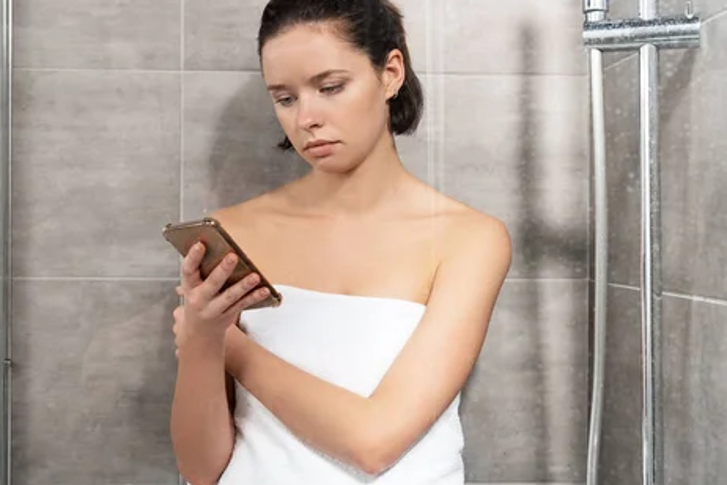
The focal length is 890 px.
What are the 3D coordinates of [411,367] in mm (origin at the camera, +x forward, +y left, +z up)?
(800, -43, -113)

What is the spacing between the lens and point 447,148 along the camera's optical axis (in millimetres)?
847

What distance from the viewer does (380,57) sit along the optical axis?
2.71 ft

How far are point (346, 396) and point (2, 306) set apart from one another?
1.15 feet

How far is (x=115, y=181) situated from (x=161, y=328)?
15 cm

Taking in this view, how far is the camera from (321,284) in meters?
0.82

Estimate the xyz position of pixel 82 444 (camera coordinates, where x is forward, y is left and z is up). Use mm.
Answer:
(852, 270, -194)

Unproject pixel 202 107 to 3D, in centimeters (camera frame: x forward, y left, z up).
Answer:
(85, 15, 13)

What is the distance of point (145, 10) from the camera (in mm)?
849

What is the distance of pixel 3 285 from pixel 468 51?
50 cm

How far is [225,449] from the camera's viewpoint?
0.82 meters

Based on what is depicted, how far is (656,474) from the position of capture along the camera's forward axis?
34.3 inches

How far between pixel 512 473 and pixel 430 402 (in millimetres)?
119

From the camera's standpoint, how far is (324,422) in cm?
79

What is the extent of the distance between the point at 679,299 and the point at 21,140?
2.16 feet

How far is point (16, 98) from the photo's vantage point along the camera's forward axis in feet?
2.79

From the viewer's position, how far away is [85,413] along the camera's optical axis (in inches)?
33.6

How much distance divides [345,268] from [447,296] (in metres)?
0.10
